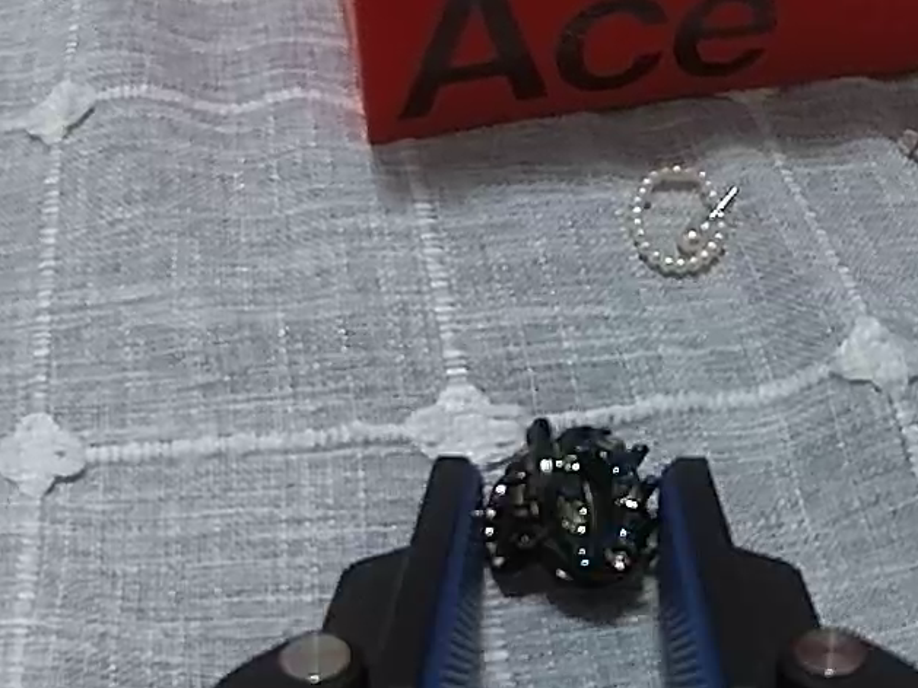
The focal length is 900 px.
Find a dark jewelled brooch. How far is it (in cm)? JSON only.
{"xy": [567, 505], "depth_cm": 11.6}
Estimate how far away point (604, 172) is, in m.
0.164
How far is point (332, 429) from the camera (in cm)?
13.2
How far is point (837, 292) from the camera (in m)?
0.153
